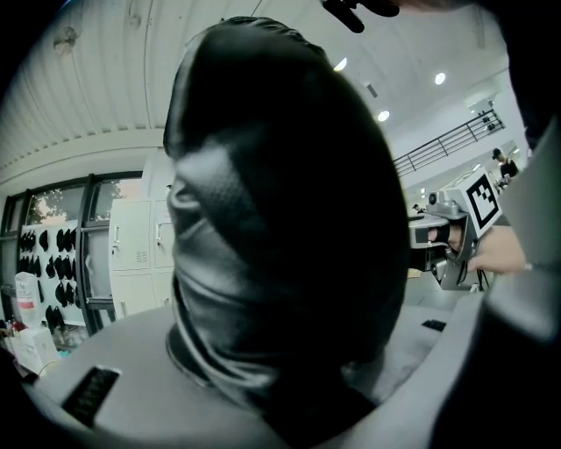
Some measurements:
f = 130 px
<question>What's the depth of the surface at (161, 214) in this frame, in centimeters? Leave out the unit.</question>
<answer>67.2</answer>
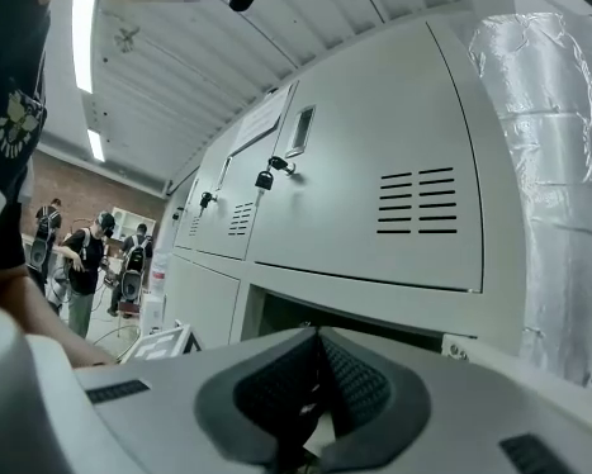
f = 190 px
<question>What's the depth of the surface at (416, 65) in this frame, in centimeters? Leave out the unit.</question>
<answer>16.6</answer>
